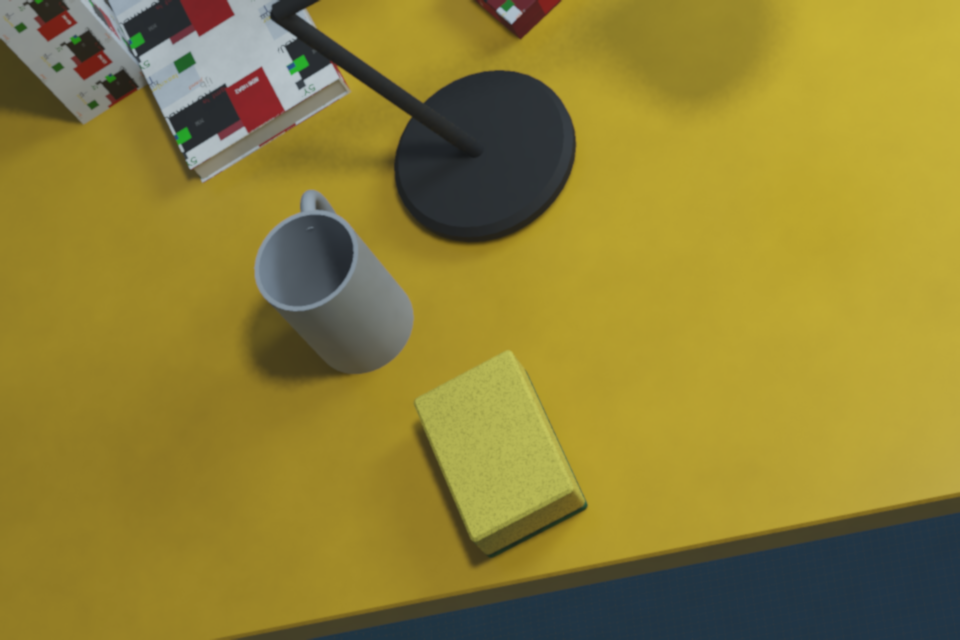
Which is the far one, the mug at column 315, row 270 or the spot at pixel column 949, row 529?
the spot at pixel column 949, row 529
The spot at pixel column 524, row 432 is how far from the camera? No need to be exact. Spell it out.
one hundred forty-nine centimetres
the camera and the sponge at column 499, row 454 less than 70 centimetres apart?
no
